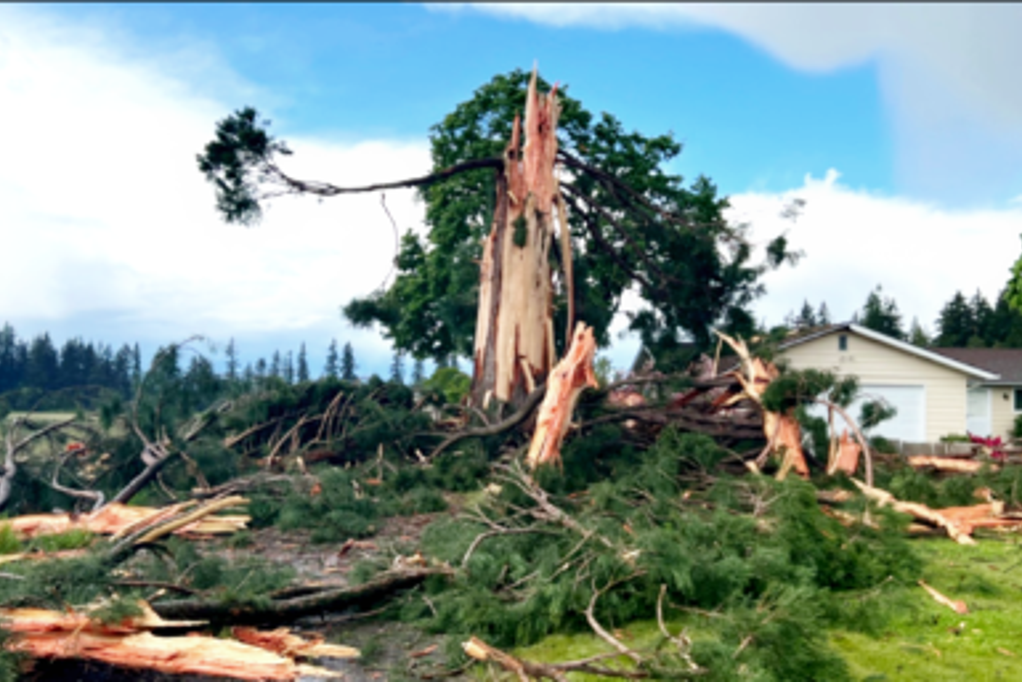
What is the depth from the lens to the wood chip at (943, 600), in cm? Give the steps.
Edges: (919, 586), (968, 611)
True size parallel to the image plane ≈ 33.7 cm
Size in pixels = √((968 − 919)² + (611 − 586)²) = 55 px
Focal length ≈ 890 px
Depth = focal length × true size ÷ size in pixels = 890 × 33.7 ÷ 55 = 545.3 cm
